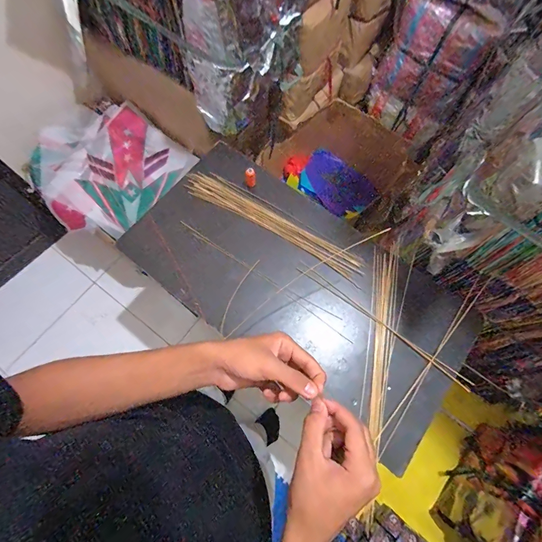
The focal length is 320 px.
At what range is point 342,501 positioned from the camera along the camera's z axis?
303 millimetres

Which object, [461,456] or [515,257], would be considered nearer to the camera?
[515,257]

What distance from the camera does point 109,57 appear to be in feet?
3.222

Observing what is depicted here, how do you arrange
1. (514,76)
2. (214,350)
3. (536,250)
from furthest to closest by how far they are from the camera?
(514,76)
(536,250)
(214,350)

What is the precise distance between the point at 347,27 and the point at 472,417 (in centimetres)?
166.5

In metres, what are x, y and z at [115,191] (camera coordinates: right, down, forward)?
(-0.548, -0.281, 1.118)

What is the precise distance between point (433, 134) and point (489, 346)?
3.174ft

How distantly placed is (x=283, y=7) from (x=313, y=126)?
0.636 meters

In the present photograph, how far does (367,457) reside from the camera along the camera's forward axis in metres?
0.312

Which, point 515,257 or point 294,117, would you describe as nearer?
point 515,257

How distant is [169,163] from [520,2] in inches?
49.18

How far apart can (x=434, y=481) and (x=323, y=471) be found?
1.313 metres

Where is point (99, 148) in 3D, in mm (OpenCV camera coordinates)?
(-612, -436, 1130)

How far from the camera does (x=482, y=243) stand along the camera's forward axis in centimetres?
72.3

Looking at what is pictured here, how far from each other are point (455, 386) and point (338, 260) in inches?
40.72

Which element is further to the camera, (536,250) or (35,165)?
(35,165)

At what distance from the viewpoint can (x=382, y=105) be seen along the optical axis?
4.826 feet

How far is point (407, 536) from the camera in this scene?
1078 mm

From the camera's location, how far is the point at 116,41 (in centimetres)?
93.1

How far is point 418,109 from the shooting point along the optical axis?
1.412 meters

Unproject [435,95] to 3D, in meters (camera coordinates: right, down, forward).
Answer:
(0.692, -0.741, 1.337)

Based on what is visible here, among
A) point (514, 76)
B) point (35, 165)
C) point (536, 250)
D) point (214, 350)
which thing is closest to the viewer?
point (214, 350)

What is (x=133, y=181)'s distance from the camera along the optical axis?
3.669ft
